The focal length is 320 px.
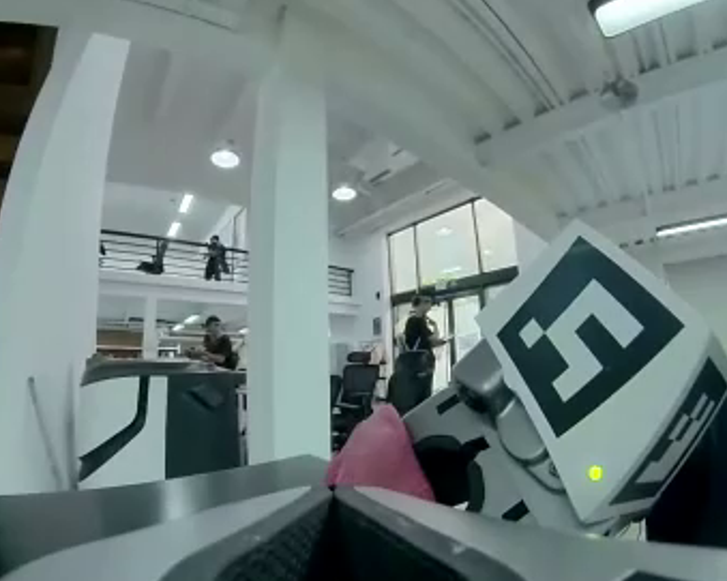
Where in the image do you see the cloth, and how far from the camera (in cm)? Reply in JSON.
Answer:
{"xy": [382, 453], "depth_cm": 15.3}

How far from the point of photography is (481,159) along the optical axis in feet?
7.557

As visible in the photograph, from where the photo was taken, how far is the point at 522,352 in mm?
120

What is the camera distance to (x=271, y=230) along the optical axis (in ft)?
3.472

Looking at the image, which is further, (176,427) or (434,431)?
(176,427)

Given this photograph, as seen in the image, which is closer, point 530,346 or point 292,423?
point 530,346

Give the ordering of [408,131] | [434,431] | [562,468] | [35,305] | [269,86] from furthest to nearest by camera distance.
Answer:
[408,131], [269,86], [35,305], [434,431], [562,468]

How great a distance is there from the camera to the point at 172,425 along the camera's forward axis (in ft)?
3.540

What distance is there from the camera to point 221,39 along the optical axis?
3.676 feet

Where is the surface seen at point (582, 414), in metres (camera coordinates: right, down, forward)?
(0.072, 0.038, 0.092)

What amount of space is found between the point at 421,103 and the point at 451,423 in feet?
6.894

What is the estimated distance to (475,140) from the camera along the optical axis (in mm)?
2299

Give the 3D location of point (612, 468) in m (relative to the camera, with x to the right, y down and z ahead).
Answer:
(0.076, 0.050, 0.076)

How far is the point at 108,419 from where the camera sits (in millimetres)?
957

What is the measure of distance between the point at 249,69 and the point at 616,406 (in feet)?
5.591

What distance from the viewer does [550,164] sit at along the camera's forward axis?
8.356 ft

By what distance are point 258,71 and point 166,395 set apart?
1.479 meters

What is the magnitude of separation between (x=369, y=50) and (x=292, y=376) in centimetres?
166.1
